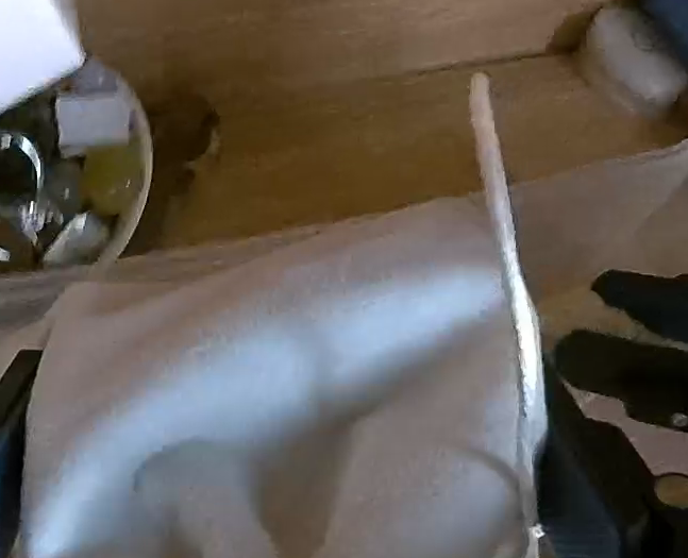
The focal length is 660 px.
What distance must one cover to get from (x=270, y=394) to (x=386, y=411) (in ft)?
0.056

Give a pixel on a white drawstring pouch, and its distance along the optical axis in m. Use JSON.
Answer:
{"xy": [282, 456], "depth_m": 0.093}

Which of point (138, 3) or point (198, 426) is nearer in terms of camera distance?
point (198, 426)

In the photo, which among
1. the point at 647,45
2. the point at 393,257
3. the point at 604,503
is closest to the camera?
the point at 604,503

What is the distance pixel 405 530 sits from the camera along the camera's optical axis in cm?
8.3

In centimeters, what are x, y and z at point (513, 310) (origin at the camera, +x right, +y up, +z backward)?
(2.5, -0.5, -9.6)

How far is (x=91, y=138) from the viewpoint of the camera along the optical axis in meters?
0.152

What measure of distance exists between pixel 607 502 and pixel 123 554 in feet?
0.216

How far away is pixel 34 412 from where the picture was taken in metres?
0.088

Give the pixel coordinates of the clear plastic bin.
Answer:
(653, 191)

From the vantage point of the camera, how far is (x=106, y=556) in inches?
3.29

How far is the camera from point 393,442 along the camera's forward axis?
90 millimetres

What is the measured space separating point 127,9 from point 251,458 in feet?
0.530

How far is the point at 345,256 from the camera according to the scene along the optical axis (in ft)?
0.327

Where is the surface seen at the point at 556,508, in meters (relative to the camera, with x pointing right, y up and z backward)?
(0.031, -0.034, -0.087)

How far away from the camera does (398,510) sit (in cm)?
8.4

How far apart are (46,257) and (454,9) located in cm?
21.0

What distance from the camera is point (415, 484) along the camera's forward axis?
0.282ft

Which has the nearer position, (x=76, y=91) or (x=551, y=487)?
(x=551, y=487)
